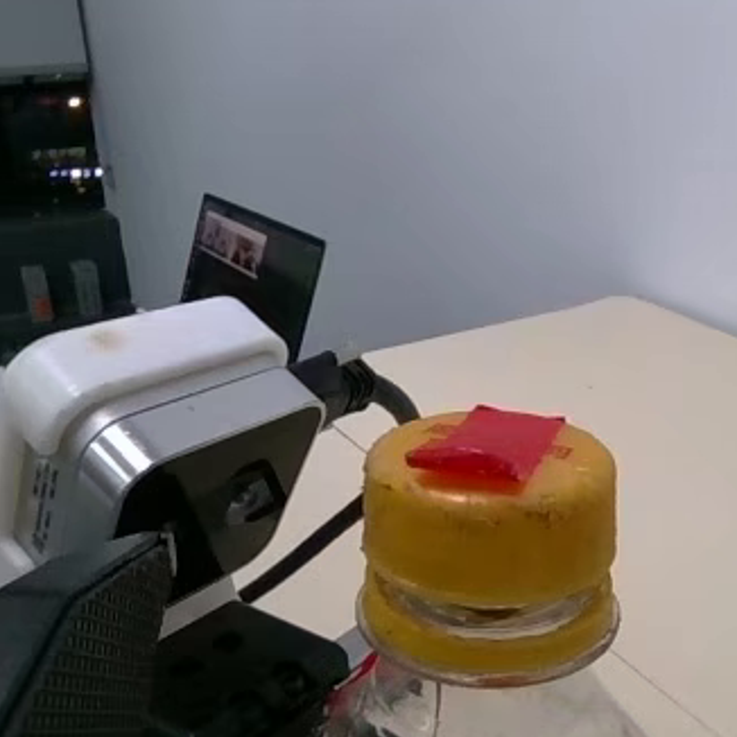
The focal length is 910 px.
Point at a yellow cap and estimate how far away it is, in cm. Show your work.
Location: (451, 541)
Edges: (365, 543), (613, 543)
Size in the image = 613 - 365 = 248 px
Actual size ≈ 2.6 cm
Depth = focal length × actual size / size in the image = 910 × 2.6 / 248 = 9.5 cm
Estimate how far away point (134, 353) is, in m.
0.14
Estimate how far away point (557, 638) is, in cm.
9.4
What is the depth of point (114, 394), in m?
0.13
